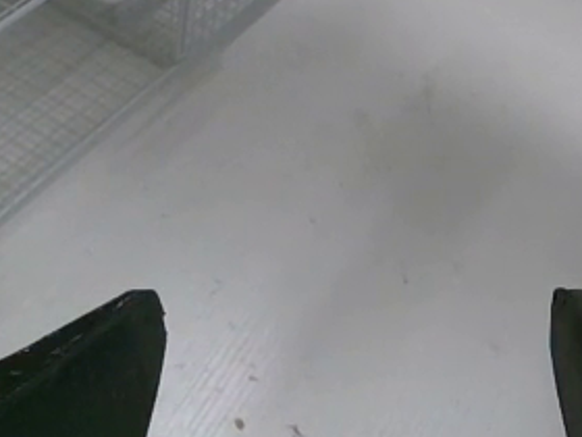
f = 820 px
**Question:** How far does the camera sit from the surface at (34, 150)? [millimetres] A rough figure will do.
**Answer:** That's 468 millimetres.

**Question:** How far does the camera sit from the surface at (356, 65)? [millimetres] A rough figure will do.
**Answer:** That's 550 millimetres.

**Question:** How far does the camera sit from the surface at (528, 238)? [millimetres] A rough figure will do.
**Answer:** That's 480 millimetres.

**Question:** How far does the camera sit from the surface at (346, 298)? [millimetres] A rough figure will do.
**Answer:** That's 436 millimetres.

